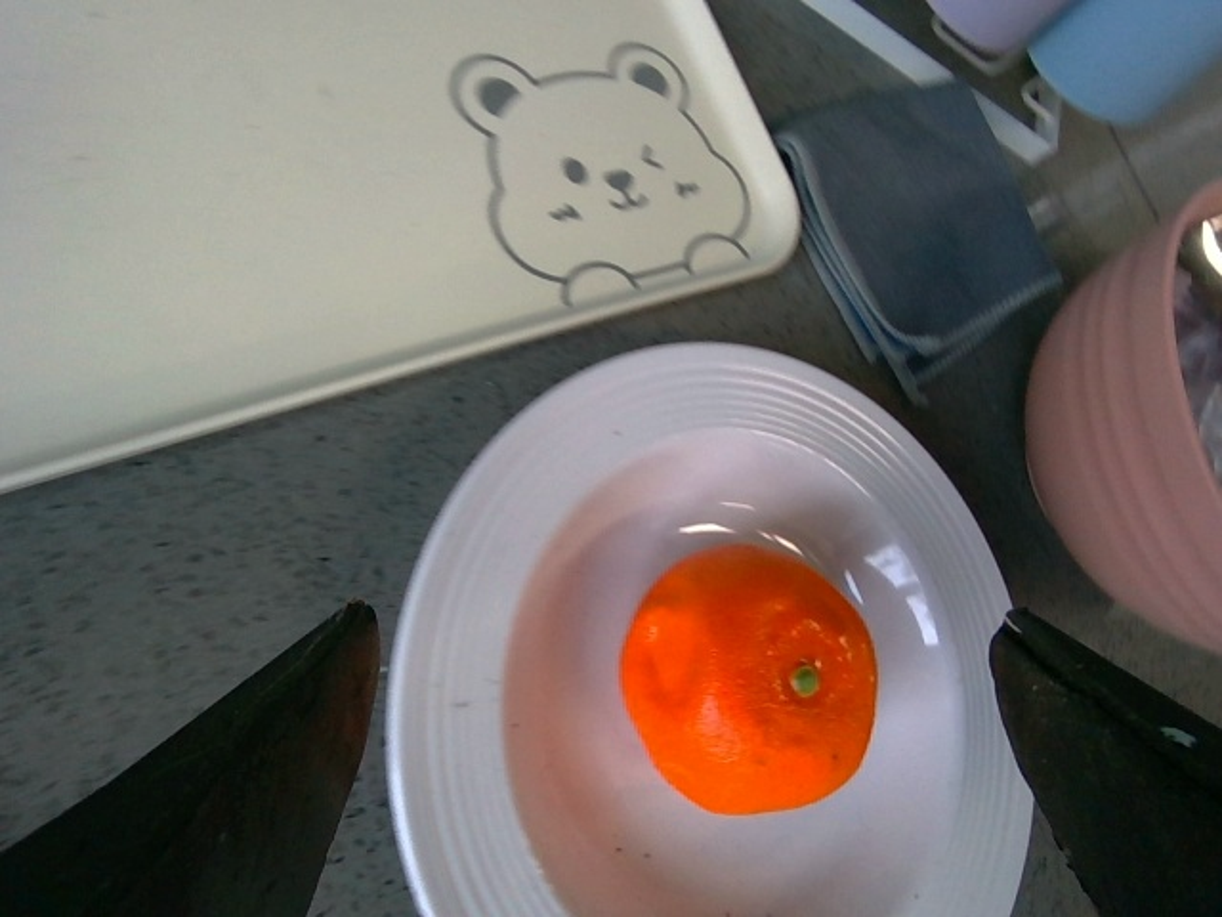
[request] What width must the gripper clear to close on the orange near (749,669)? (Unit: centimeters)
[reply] Close to 7.0 cm.
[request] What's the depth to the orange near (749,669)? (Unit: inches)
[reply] 7.8 in.
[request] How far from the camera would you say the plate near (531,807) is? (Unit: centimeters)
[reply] Roughly 19.9 cm from the viewpoint.
